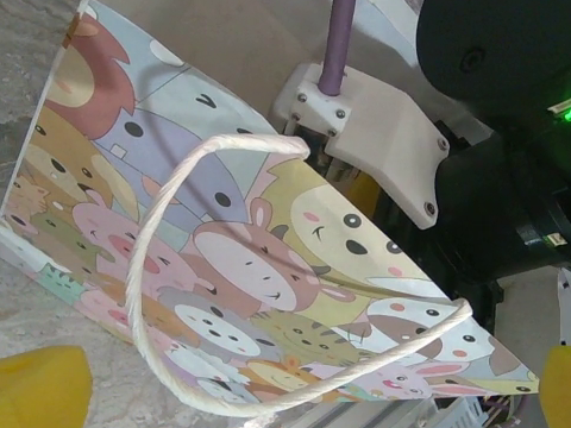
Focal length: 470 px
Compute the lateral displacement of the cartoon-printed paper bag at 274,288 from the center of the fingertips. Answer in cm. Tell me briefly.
Approximately 1.6cm left.
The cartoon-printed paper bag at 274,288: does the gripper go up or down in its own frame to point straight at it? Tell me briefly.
Shift down.
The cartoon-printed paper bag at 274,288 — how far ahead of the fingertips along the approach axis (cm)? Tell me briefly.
I'd say 8.3cm.
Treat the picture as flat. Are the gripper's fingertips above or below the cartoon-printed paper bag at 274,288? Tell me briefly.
In the picture, the gripper's fingertips are below the cartoon-printed paper bag at 274,288.
